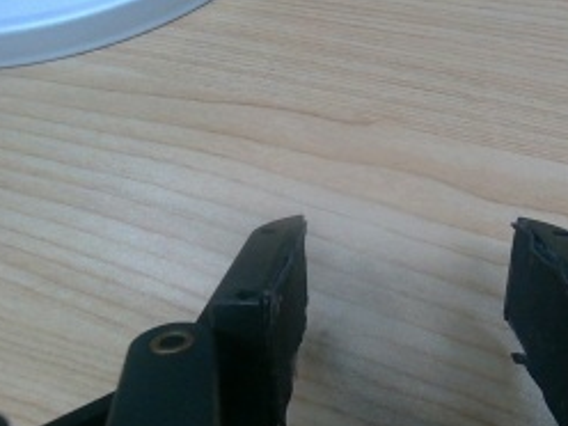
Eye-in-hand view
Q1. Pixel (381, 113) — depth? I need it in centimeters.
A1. 15 centimeters.

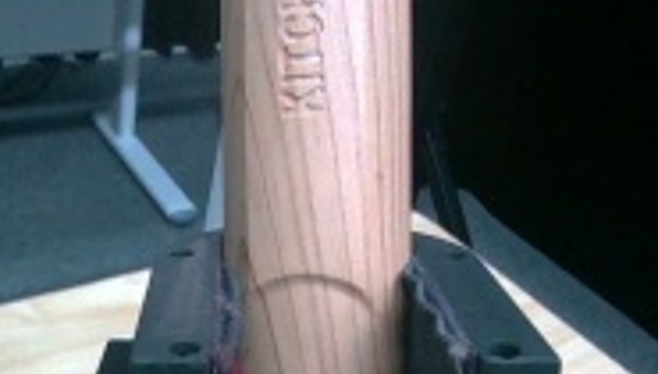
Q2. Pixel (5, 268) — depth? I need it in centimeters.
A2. 140 centimeters.

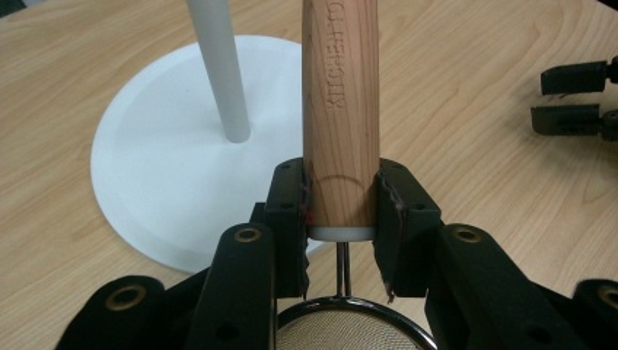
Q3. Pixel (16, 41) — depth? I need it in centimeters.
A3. 28 centimeters.

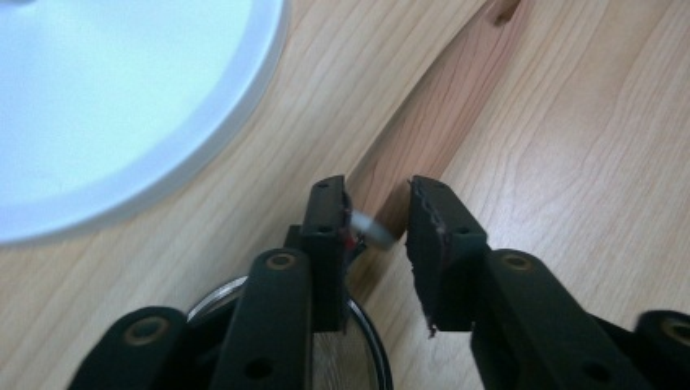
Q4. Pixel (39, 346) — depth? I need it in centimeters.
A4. 12 centimeters.

